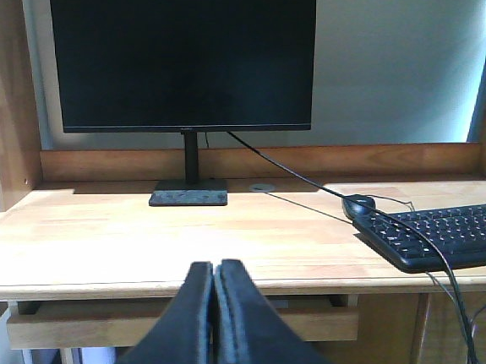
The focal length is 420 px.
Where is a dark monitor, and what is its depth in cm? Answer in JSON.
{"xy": [186, 60], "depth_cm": 87.6}
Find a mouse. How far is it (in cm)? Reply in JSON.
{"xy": [358, 204], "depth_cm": 82.4}
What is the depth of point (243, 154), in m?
1.092
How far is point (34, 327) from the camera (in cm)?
62.8
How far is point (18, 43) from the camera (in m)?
0.948
